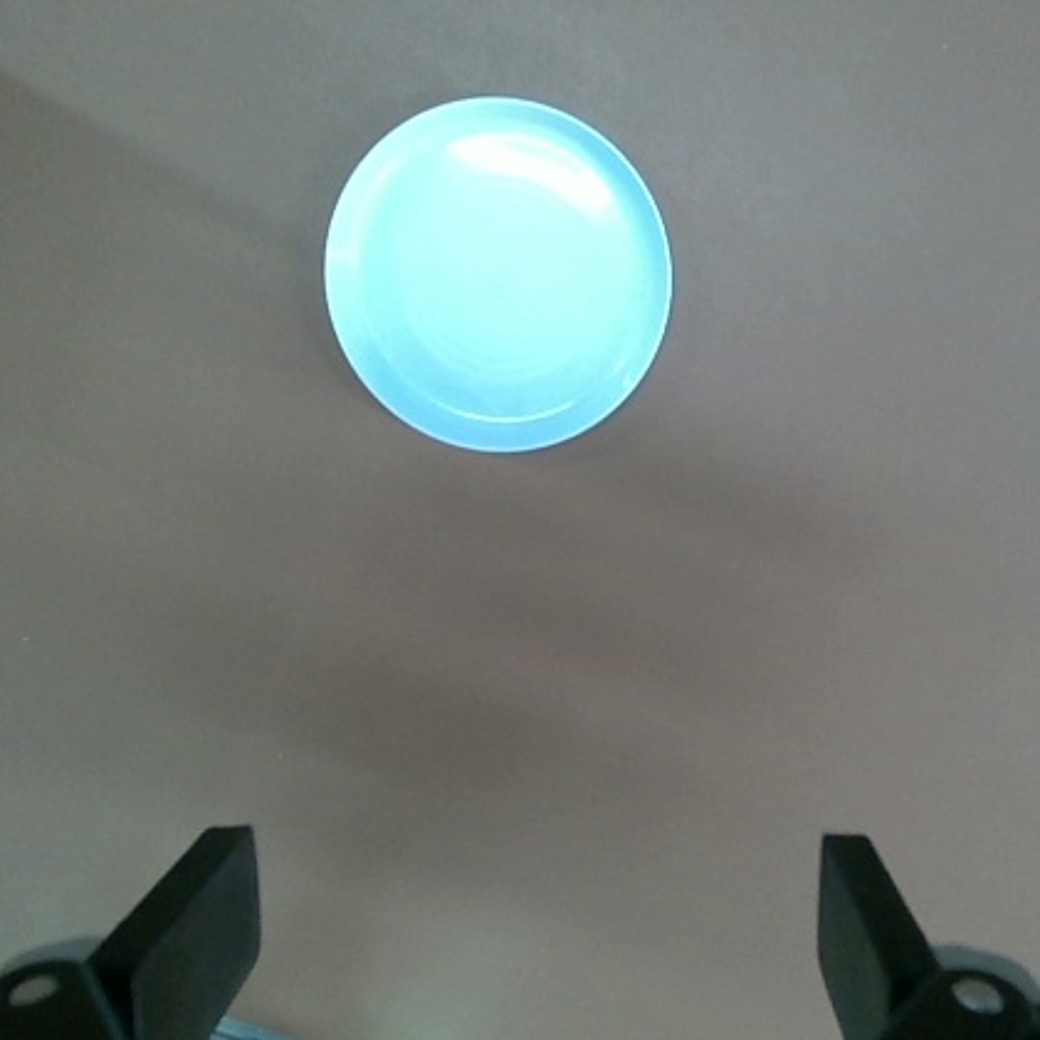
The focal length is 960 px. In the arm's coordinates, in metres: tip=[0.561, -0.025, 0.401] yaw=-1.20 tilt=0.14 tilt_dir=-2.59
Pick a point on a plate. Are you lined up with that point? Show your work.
Plate: at (497, 253)
Spot straight below the gripper: (567, 441)
Offset right in the picture ~ -0.035 m
Offset up in the picture ~ 0.105 m
Picture right, in the arm's axes = (cos(yaw), sin(yaw)) = (cos(-1.20), sin(-1.20)) = (0.362, -0.932)
Picture up, in the arm's axes = (-sin(yaw), cos(yaw)) = (0.932, 0.362)
Move = offset right * picture right + offset up * picture up = -0.035 * (0.362, -0.932) + 0.105 * (0.932, 0.362) = (0.085, 0.071) m
Target = tip + move = (0.561, -0.025) + (0.085, 0.071) = (0.646, 0.046) m
Distance to move = sqrt(0.085**2 + 0.071**2) = 0.111 m
Lined up (within 0.02 m)? 0.111 >= 0.02, so no
